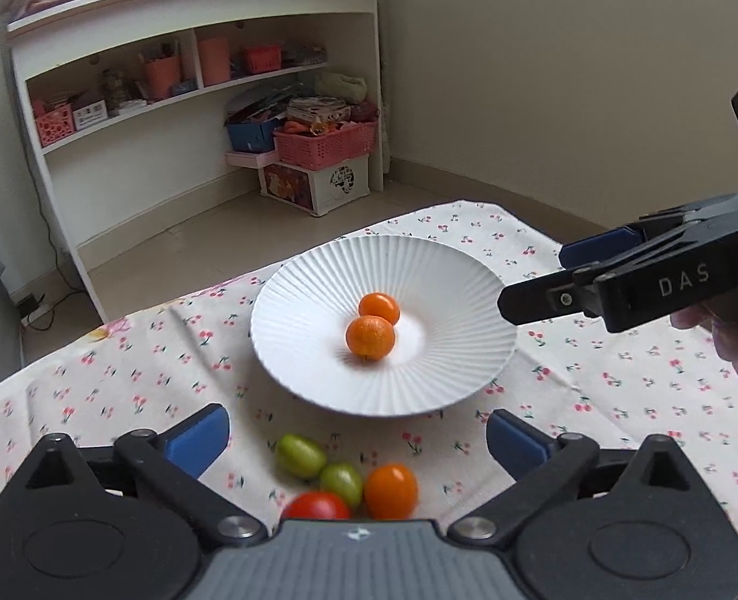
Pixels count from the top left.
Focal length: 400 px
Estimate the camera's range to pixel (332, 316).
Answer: 35 centimeters
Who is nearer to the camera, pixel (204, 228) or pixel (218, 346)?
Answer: pixel (218, 346)
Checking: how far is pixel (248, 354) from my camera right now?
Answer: 33 centimeters
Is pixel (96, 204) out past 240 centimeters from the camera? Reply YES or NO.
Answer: NO
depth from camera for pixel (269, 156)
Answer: 120 centimeters
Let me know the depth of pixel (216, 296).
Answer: 38 centimeters
